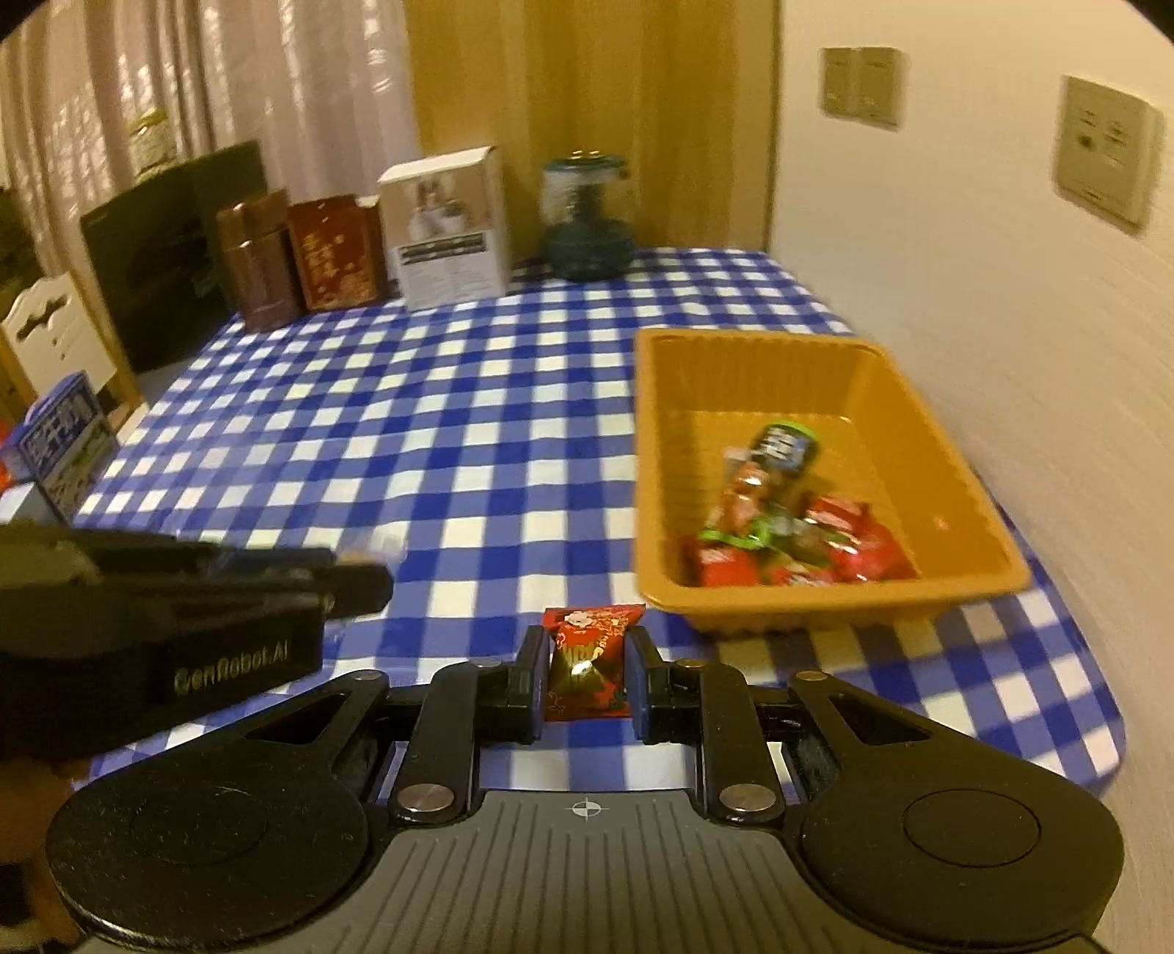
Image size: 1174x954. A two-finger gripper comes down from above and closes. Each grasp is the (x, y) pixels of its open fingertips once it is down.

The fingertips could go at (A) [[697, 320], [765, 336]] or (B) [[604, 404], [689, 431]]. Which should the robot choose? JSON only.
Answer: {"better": "B", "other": "misses"}

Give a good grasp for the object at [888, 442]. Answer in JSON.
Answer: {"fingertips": [[627, 453], [665, 453]]}

